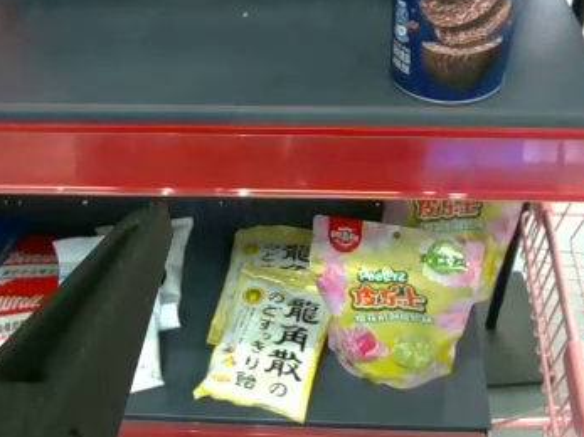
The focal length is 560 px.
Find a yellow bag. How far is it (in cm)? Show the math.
Position in the image: (263, 365)
Opposite edges: (226, 328), (321, 352)
Apparent size = √((321 - 226)² + (352 - 328)²) = 98 px
True size ≈ 11.6 cm
Depth = focal length · true size / apparent size = 560 · 11.6 / 98 = 66.3 cm
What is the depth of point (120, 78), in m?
0.329
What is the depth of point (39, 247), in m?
0.769
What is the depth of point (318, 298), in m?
0.689
